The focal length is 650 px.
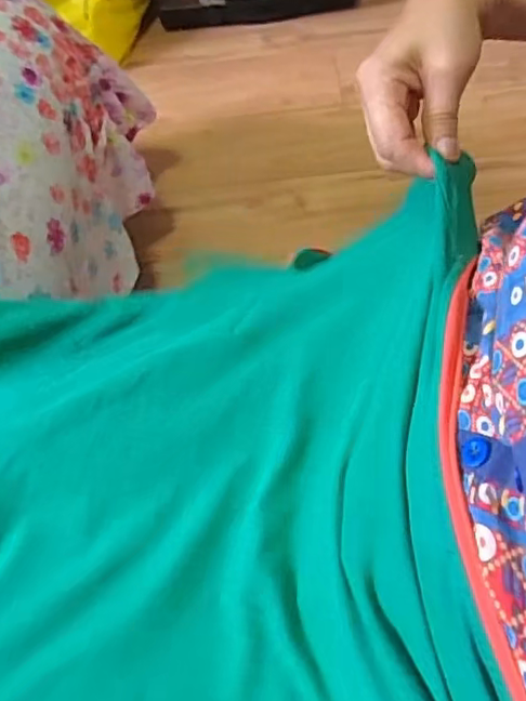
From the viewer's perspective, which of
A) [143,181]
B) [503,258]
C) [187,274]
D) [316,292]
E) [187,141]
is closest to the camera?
[503,258]

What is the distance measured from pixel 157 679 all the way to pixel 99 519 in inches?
3.72

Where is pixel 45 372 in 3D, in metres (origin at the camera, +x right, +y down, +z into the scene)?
(-0.158, 0.010, 0.499)

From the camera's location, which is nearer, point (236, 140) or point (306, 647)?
point (306, 647)

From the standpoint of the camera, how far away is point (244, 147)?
1.164m

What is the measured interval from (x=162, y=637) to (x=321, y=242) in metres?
0.786

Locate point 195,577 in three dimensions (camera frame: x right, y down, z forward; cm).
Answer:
(-3.7, 12.4, 40.8)

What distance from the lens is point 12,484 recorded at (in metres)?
0.448

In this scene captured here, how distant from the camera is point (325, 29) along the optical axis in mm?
1294

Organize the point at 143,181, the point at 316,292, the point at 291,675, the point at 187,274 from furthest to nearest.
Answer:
the point at 187,274, the point at 143,181, the point at 316,292, the point at 291,675

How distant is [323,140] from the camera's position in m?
1.177

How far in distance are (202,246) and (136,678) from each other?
0.809 meters

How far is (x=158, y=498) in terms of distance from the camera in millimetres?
431

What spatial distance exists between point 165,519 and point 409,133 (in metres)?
0.275

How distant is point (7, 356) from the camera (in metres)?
0.514

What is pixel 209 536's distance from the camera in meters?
0.415

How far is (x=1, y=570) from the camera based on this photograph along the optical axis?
0.429m

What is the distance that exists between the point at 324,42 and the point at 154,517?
3.854 ft

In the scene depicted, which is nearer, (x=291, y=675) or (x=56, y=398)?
(x=291, y=675)

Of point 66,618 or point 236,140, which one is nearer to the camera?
point 66,618

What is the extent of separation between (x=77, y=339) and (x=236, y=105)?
87.4 centimetres

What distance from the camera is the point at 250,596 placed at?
398 mm

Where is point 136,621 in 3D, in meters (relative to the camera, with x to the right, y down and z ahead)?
(-0.069, 0.146, 0.405)
